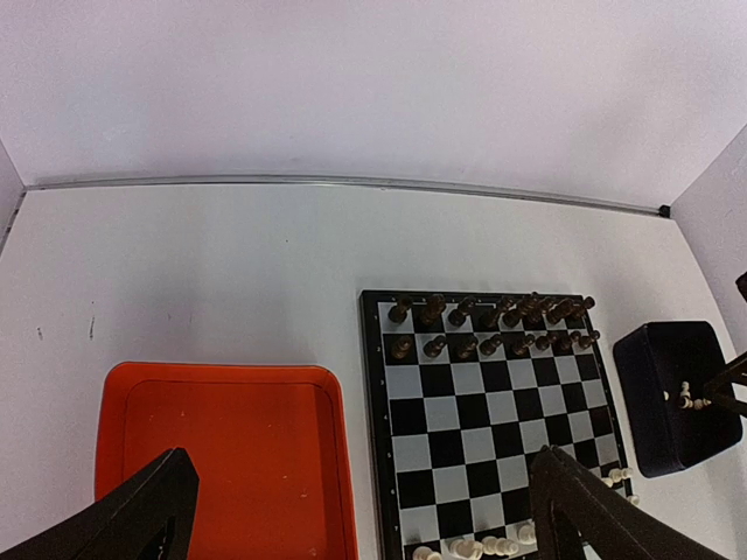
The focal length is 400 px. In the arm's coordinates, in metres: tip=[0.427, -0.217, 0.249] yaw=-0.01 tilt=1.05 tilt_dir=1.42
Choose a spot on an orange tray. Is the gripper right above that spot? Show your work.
Orange tray: pixel (223, 456)
Spot straight below the gripper: (292, 498)
Error right in the image ≈ -0.058 m
Error up in the image ≈ 0.029 m
Image right, in the arm's axes = (cos(yaw), sin(yaw)) = (cos(-0.01), sin(-0.01)) = (1.000, -0.010)
Image up, in the arm's axes = (-sin(yaw), cos(yaw)) = (0.010, 1.000)
Move = error right × image right + error up × image up = -0.058 × (1.000, -0.010) + 0.029 × (0.010, 1.000) = (-0.058, 0.030) m
New position = tip + move = (0.427, -0.217) + (-0.058, 0.030) = (0.369, -0.187) m
Length of the move = √((-0.058)² + 0.030²) = 0.065 m
Lined up (within 0.02 m)? 0.065 ≥ 0.02, so no
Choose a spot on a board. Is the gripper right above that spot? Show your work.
Board: pixel (490, 421)
Spot straight below the gripper: (292, 498)
Error right in the image ≈ 0.175 m
Error up in the image ≈ 0.068 m
Image right, in the arm's axes = (cos(yaw), sin(yaw)) = (cos(-0.01), sin(-0.01)) = (1.000, -0.010)
Image up, in the arm's axes = (-sin(yaw), cos(yaw)) = (0.010, 1.000)
Move = error right × image right + error up × image up = 0.175 × (1.000, -0.010) + 0.068 × (0.010, 1.000) = (0.176, 0.066) m
New position = tip + move = (0.427, -0.217) + (0.176, 0.066) = (0.603, -0.151) m
Length of the move = √(0.176² + 0.066²) = 0.188 m
Lined up (within 0.02 m)? 0.188 ≥ 0.02, so no
